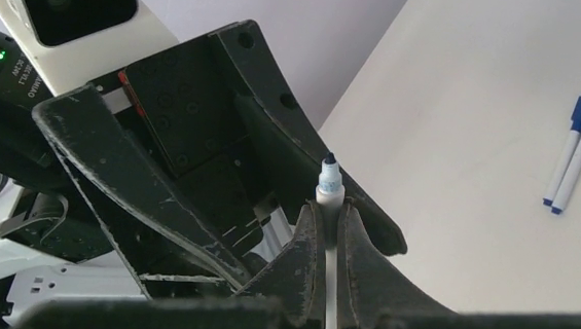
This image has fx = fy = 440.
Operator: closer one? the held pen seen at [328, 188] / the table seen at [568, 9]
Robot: held pen
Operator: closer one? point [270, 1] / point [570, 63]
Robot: point [570, 63]
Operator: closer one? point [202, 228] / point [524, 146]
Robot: point [202, 228]
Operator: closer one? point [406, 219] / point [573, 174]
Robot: point [573, 174]
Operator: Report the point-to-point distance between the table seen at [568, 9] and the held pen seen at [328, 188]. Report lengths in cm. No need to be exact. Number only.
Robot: 43
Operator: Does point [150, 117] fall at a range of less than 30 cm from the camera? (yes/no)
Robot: yes
